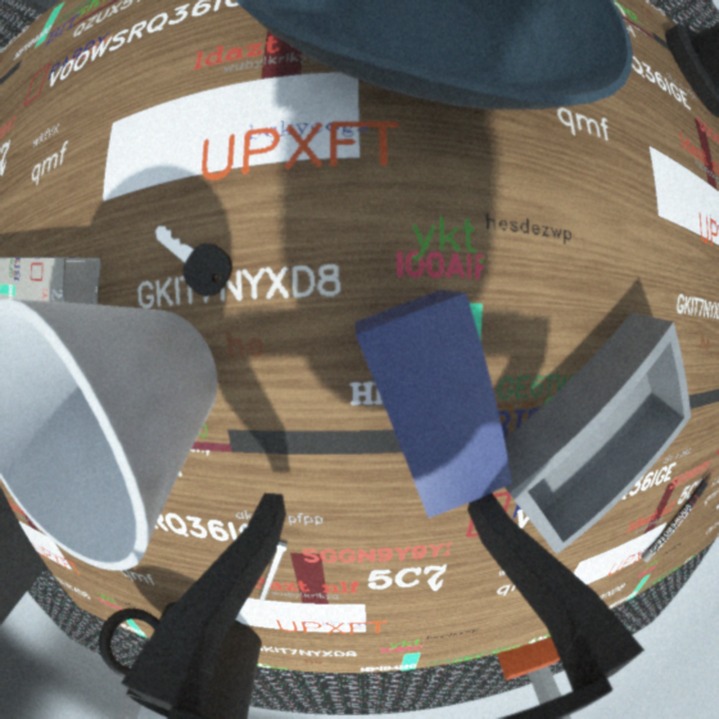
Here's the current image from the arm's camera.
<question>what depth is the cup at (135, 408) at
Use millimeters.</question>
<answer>58 millimeters</answer>
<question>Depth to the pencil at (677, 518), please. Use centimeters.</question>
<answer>16.6 centimeters</answer>
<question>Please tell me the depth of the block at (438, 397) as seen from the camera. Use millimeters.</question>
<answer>99 millimeters</answer>
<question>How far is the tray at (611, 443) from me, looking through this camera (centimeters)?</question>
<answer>13.8 centimeters</answer>
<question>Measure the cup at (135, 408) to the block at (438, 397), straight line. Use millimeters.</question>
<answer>86 millimeters</answer>
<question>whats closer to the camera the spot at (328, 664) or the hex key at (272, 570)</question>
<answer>The hex key at (272, 570)</answer>
